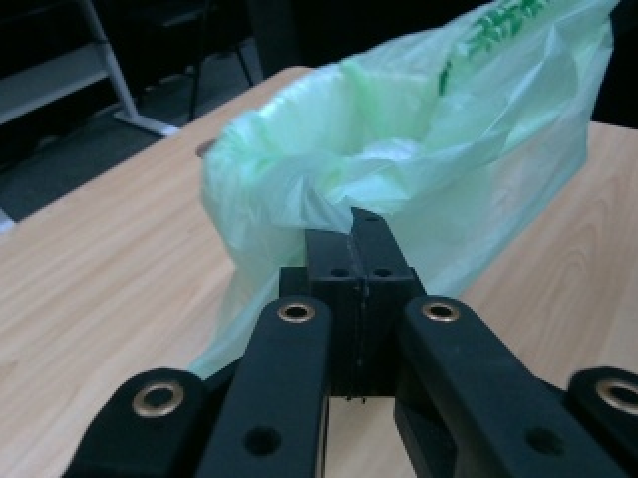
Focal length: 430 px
### Tell which is farther away: point (0, 367) or point (479, 160).
Point (0, 367) lies farther out.

### Which one is more in the foreground, point (120, 134) or point (152, 333)?
Closer: point (152, 333)

### Not the pixel distance, the real one: how far is point (487, 317) from point (120, 134)? A rough figure will do.
It comes to 82 inches.

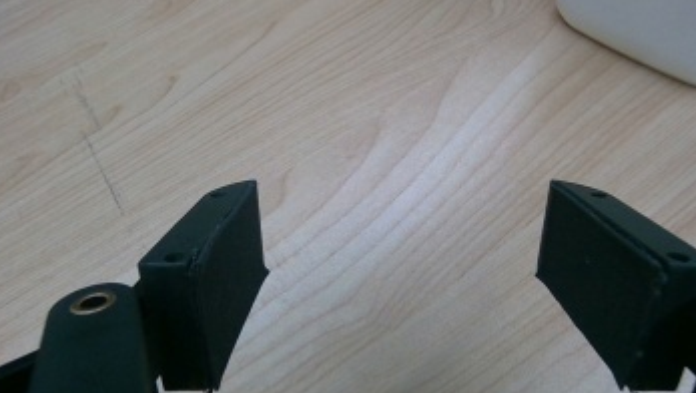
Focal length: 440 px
### Tell which is farther away: point (546, 49) or point (536, 315).
Point (546, 49) lies farther out.

### Which one is more in the foreground, point (315, 19) or point (277, 335)?
Closer: point (277, 335)

### Not the pixel distance, the real one: how far is point (133, 139) from point (546, 49)? A rough figure will do.
It comes to 8 inches.

